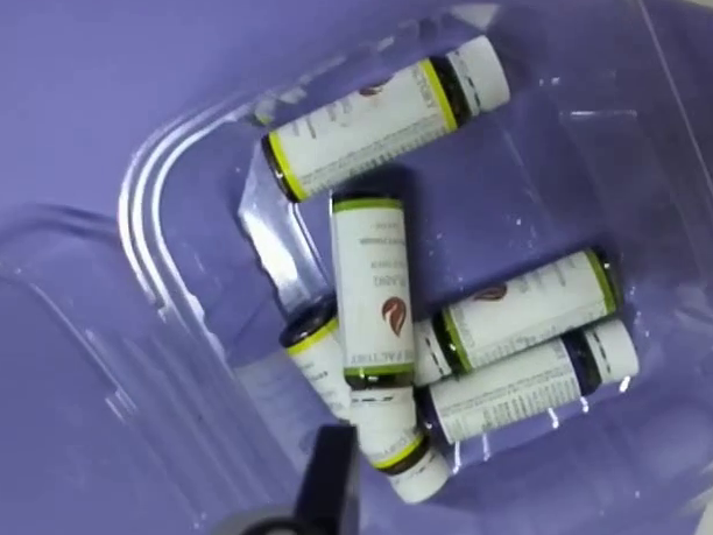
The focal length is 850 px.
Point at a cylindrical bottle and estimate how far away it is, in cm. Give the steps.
Location: (409, 108)
Endpoints: (274, 172), (502, 65)
Apparent span = sqrt((502 - 274)**2 + (172 - 65)**2) = 252 px
Actual span ~ 7.8 cm
Depth = focal length * actual span / apparent span = 850 * 7.8 / 252 = 26.3 cm
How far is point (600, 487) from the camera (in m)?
0.342
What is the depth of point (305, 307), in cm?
30.5
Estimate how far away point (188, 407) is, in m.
0.315
